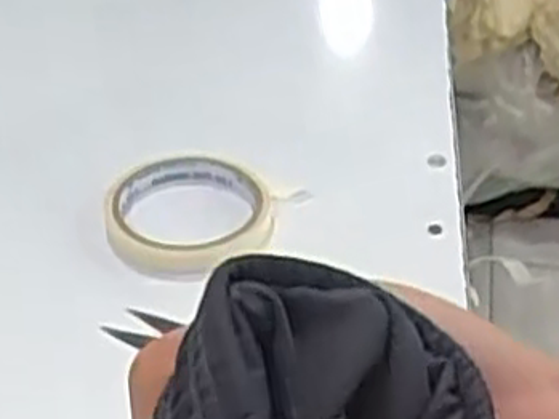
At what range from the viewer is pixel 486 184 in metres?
1.744

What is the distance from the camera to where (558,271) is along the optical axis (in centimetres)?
167.6

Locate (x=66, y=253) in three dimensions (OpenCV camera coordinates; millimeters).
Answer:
(-288, 60, 1488)

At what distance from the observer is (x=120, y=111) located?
1.380 metres

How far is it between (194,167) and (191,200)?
0.068 feet

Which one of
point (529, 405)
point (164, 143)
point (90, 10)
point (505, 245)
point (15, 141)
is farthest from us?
point (505, 245)

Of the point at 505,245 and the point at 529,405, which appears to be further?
the point at 505,245

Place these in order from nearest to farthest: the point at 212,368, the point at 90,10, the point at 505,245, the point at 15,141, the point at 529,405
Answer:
1. the point at 212,368
2. the point at 529,405
3. the point at 90,10
4. the point at 15,141
5. the point at 505,245

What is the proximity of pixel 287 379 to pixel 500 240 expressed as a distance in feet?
5.032

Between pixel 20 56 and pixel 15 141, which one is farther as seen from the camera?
pixel 15 141

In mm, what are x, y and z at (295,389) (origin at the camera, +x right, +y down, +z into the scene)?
(4, 41, 246)

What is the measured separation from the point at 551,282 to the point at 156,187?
1.135 metres

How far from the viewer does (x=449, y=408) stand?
0.824 ft

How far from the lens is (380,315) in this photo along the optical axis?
260 millimetres

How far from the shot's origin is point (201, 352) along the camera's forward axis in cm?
23.7

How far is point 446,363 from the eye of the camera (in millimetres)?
262

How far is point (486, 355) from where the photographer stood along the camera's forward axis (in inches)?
11.80

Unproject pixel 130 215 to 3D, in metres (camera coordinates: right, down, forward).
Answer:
(-0.085, 0.003, 0.625)

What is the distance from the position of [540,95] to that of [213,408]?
62.40 inches

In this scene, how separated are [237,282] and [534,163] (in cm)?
154.3

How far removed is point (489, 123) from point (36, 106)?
777 mm

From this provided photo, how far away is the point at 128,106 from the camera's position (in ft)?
4.511
